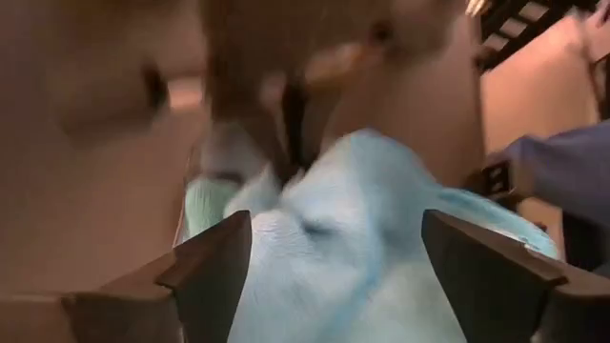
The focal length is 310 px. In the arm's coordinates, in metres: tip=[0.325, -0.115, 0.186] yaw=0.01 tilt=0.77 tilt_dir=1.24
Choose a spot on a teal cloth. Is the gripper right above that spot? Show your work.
Teal cloth: pixel (333, 257)
Spot straight below the gripper: (300, 245)
Gap right in the picture ≈ 0.014 m
Gap up in the picture ≈ -0.006 m
Picture right, in the arm's axes = (cos(yaw), sin(yaw)) = (cos(0.01), sin(0.01)) = (1.000, 0.010)
Picture up, in the arm's axes = (-sin(yaw), cos(yaw)) = (-0.010, 1.000)
Move = gap right * picture right + gap up * picture up = 0.014 * (1.000, 0.010) + (-0.006) * (-0.010, 1.000) = (0.014, -0.006) m
New position = tip + move = (0.325, -0.115) + (0.014, -0.006) = (0.339, -0.121) m
Distance to move = sqrt(0.014^2 + (-0.006)^2) = 0.015 m
Lined up (within 0.02 m)? 0.015 < 0.02, so yes
